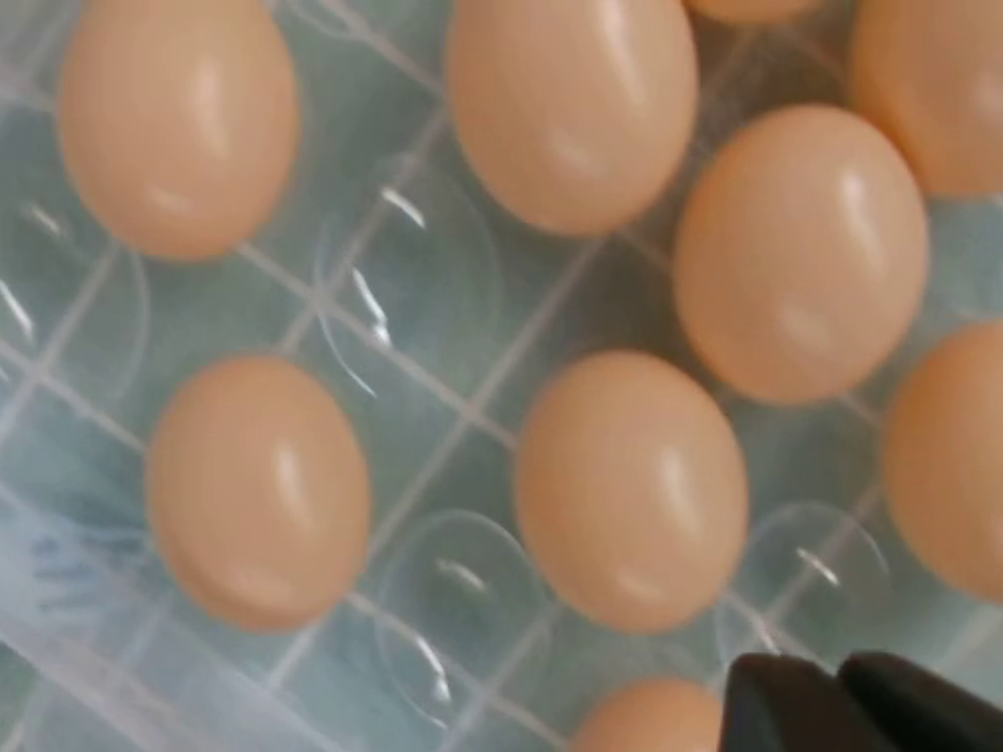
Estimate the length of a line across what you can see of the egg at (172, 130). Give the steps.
Physical size ≈ 4.2 cm
Opposite edges: (58, 130), (299, 130)
Size in the image = 299 - 58 = 241 px
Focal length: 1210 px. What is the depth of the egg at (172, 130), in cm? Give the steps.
Depth = focal length × physical size / size in the image = 1210 × 4.2 / 241 = 21.1 cm
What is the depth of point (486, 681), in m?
0.27
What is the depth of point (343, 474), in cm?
22.7
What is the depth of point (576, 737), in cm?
24.3
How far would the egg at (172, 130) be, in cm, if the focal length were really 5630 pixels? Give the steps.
Depth = focal length × physical size / size in the image = 5630 × 4.2 / 241 = 98.1 cm
